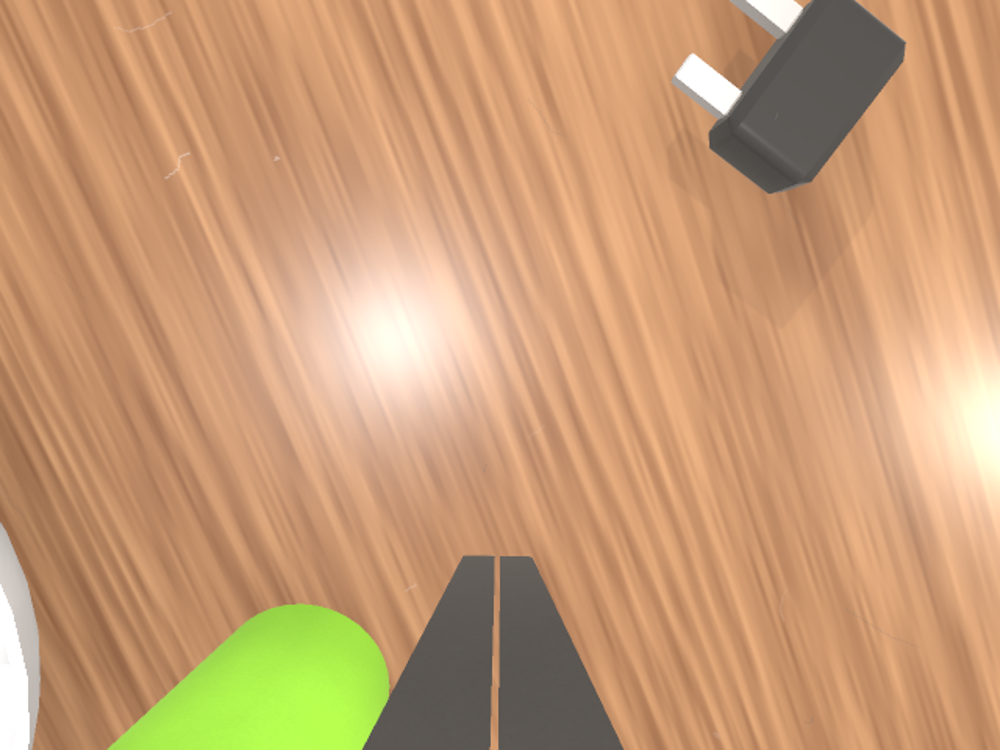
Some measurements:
With a tolerance of 5 centimeters, is the gripper pointed at the plug?
(1) No
(2) Yes
1
What left-right and up-down translation of the end effector aligns it with the surface at (952, 13), leaving depth alone?
(1) left by 11.0 centimeters, up by 11.5 centimeters
(2) right by 11.0 centimeters, down by 11.5 centimeters
(3) left by 11.0 centimeters, down by 11.5 centimeters
(4) right by 11.0 centimeters, up by 11.5 centimeters
4
How far is the surface at (69, 622) from my fingertips?
(1) 77.2 centimeters
(2) 24.4 centimeters
(3) 43.4 centimeters
(4) 13.7 centimeters
4
